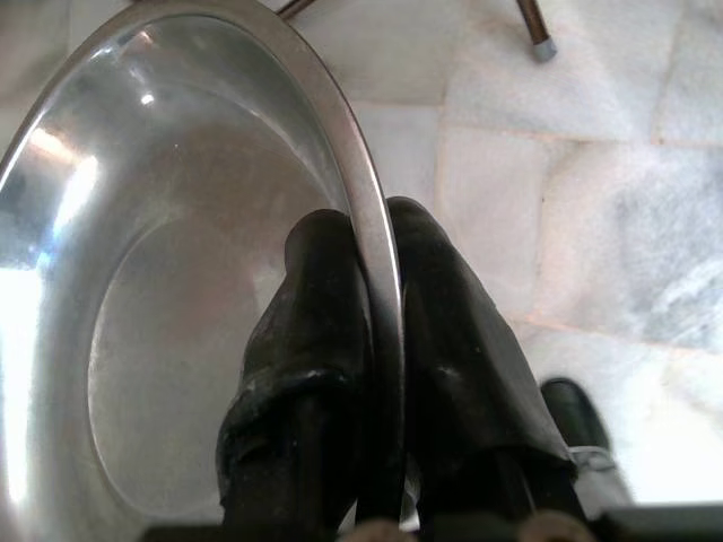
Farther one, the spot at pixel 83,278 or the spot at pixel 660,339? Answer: the spot at pixel 660,339
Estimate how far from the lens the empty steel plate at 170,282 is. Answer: about 5.9 inches
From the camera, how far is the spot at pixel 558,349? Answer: about 23.1 inches
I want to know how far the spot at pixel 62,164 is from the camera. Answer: about 6.5 inches
